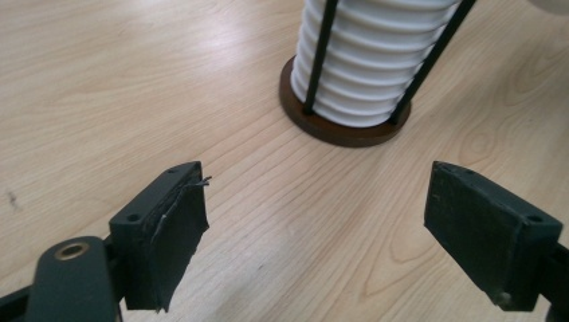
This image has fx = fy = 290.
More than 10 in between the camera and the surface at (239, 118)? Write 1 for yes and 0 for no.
0

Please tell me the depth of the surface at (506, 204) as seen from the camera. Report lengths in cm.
~6.9 cm

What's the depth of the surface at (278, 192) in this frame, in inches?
~7.3 in

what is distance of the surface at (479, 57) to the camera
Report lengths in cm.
~30.0 cm

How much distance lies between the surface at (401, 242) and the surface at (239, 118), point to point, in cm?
~13.9 cm

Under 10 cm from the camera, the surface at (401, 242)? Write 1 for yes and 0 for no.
0

